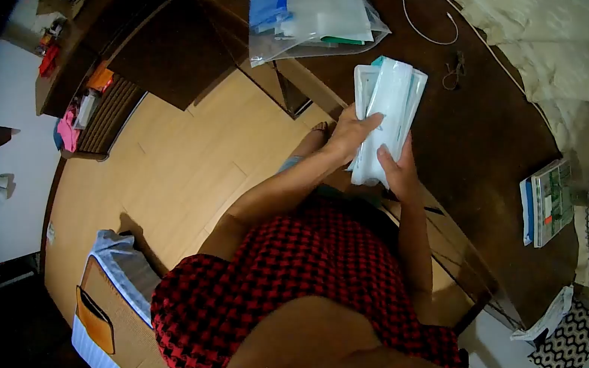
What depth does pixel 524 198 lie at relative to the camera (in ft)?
1.32

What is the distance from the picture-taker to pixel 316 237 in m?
0.32

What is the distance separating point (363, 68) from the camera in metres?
0.32

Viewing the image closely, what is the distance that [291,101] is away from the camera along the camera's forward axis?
108.7cm

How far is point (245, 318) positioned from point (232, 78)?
1214 millimetres

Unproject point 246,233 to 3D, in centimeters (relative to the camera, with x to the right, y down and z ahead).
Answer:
(-6.8, 6.9, 31.6)

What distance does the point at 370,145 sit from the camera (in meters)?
0.40

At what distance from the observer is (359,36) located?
400mm

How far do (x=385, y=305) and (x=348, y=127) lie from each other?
259 mm

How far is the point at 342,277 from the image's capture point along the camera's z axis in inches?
10.77

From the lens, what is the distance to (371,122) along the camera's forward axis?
351 millimetres

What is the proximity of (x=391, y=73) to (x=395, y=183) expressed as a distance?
0.18 meters

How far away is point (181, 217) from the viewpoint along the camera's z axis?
4.163ft

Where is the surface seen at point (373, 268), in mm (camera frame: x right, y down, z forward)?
(107, 118, 292)

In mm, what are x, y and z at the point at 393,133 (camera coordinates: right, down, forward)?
(167, -86, 361)

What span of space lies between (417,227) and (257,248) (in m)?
0.27

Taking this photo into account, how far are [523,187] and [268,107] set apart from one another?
113.5 cm
